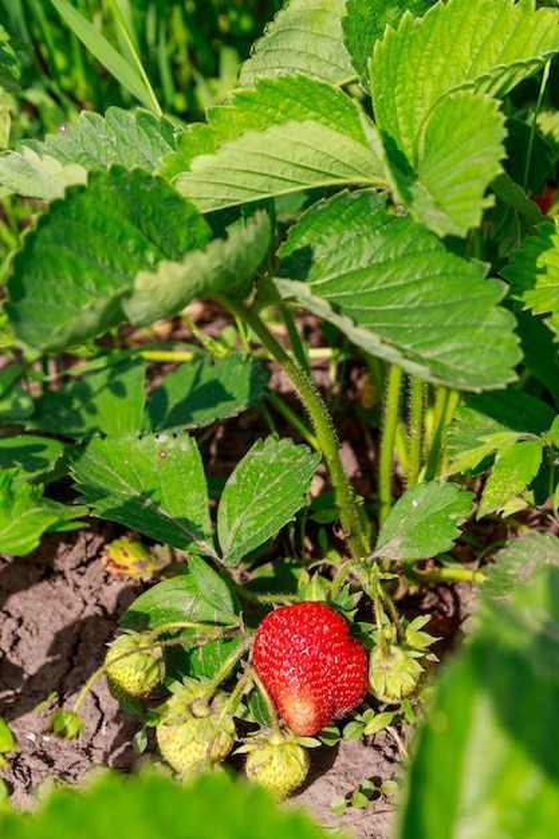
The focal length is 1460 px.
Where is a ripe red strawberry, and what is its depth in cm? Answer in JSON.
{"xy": [310, 665], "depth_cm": 44.5}
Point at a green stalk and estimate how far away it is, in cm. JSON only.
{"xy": [318, 425], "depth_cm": 47.0}
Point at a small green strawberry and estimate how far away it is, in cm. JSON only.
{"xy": [195, 728], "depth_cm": 44.3}
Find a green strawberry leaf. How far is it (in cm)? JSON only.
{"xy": [400, 294], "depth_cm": 42.3}
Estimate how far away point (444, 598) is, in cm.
55.4
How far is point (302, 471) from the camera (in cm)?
49.4
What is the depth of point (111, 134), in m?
0.470
